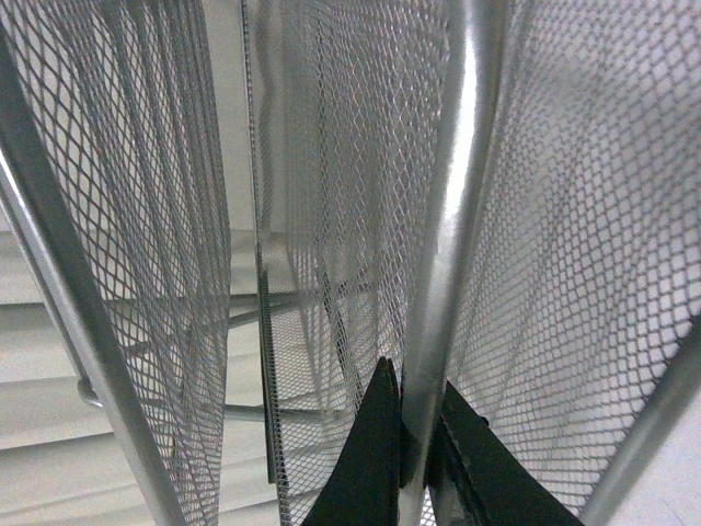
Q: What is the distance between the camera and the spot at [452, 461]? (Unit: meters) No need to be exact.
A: 0.07 m
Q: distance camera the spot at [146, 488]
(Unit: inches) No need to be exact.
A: 4 in
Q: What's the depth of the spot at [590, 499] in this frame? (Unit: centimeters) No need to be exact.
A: 11 cm
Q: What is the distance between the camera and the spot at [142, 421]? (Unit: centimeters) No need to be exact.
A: 10 cm
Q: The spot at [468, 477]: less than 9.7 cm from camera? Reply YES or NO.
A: YES
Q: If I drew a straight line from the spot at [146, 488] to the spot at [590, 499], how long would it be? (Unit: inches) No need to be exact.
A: 4 in
